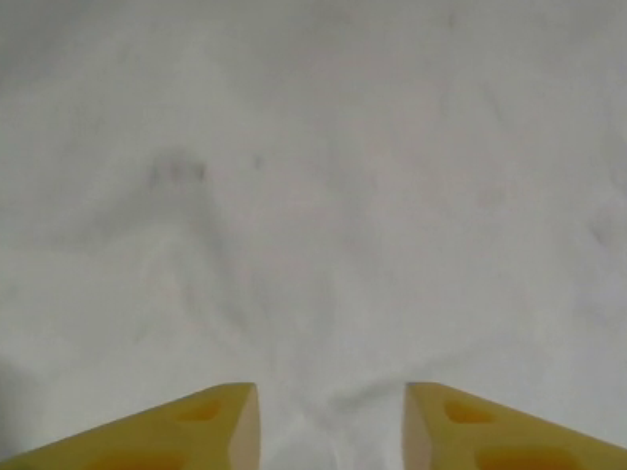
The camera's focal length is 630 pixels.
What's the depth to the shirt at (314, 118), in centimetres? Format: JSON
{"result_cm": 17.2}
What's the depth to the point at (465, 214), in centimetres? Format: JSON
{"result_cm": 20.4}
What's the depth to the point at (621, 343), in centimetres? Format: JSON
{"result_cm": 26.5}
